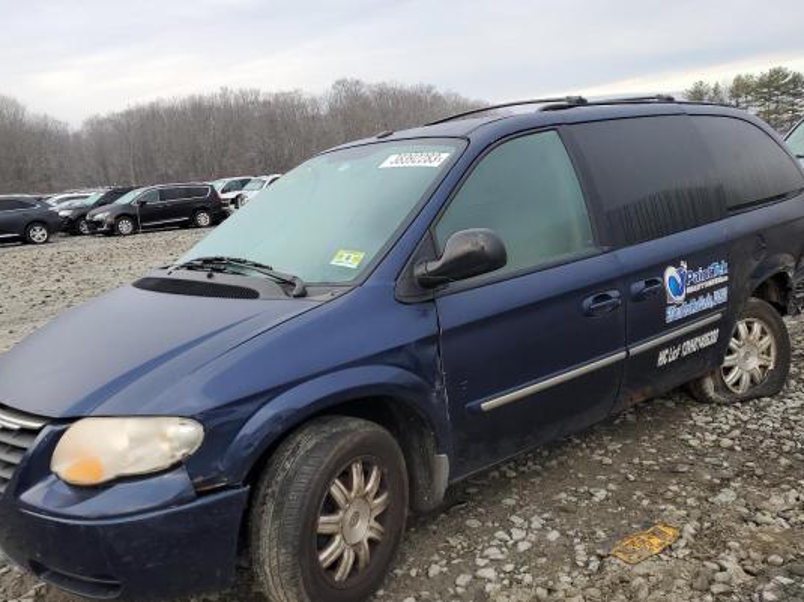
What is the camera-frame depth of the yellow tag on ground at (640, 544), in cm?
305.6
